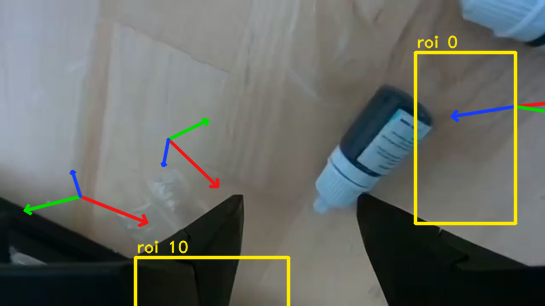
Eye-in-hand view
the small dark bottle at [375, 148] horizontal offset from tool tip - Right 2 cm
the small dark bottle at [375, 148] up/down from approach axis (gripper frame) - Up 3 cm
